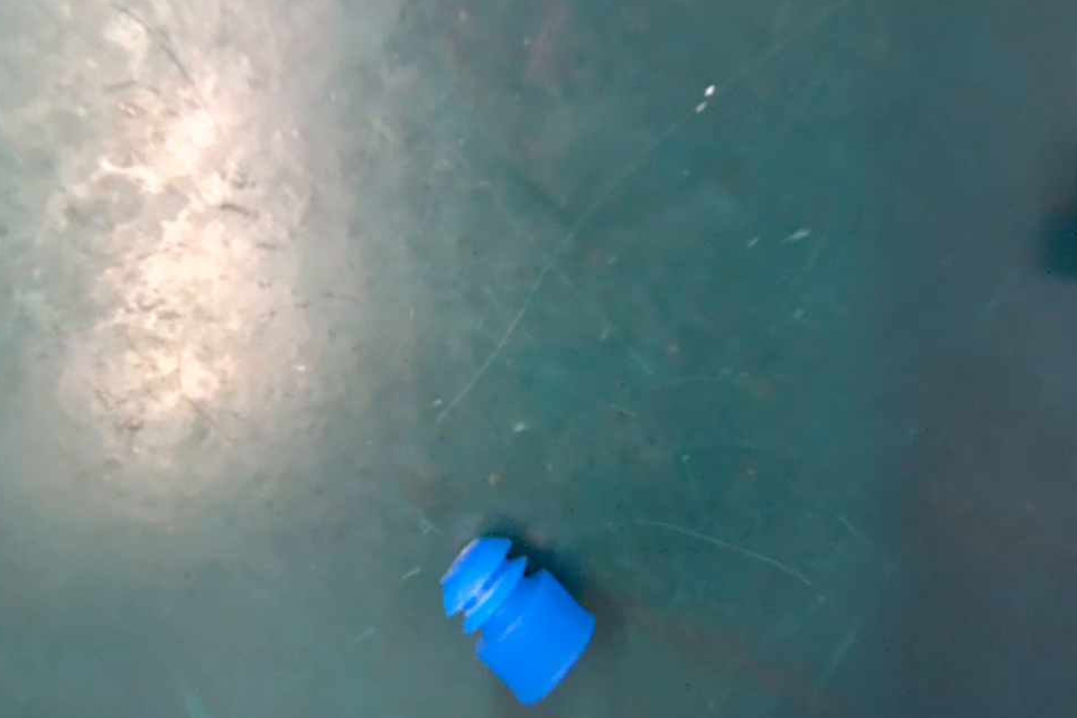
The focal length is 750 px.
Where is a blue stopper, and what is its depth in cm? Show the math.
Pixel: (528, 621)
Edge pixels: (456, 559), (568, 671)
Size in pixels = √((568 - 456)² + (671 - 559)²) = 158 px
Real size ≈ 2.4 cm
Depth = focal length · real size / size in pixels = 750 · 2.4 / 158 = 11.4 cm
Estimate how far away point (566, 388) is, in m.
0.119
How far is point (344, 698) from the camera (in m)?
0.128
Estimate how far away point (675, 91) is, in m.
0.111
